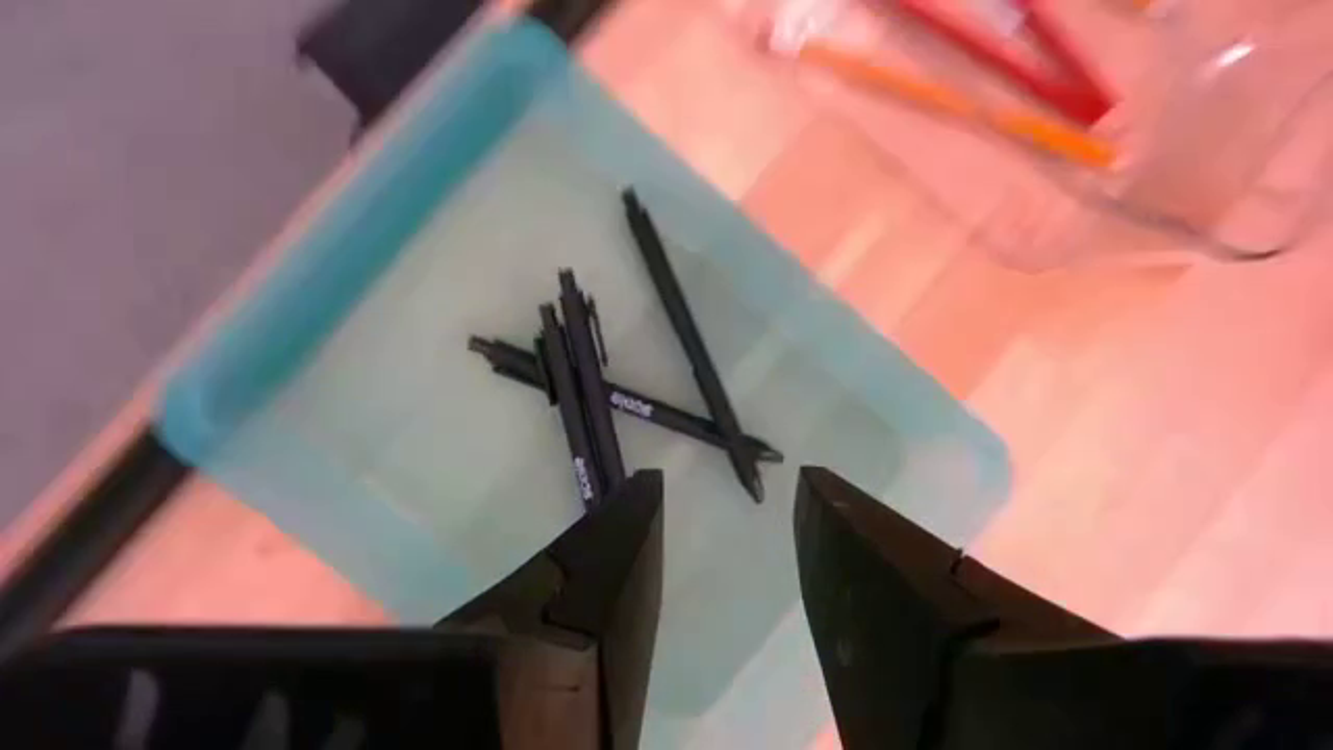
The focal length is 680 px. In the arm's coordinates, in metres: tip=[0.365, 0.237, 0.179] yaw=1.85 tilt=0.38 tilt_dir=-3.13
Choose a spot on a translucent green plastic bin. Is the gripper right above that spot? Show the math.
Translucent green plastic bin: pixel (357, 230)
Where the gripper would land: (651, 433)
Error right in the picture ~ -0.116 m
Error up in the picture ~ 0.080 m
Picture right, in the arm's axes = (cos(yaw), sin(yaw)) = (cos(1.85), sin(1.85)) = (-0.276, 0.961)
Picture up, in the arm's axes = (-sin(yaw), cos(yaw)) = (-0.961, -0.276)
Move = error right * picture right + error up * picture up = -0.116 * (-0.276, 0.961) + 0.080 * (-0.961, -0.276) = (-0.045, -0.134) m
Goal = tip + move = (0.365, 0.237) + (-0.045, -0.134) = (0.320, 0.103) m
Distance to move = sqrt((-0.045)**2 + (-0.134)**2) = 0.141 m
Lined up (within 0.02 m)? 0.141 >= 0.02, so no
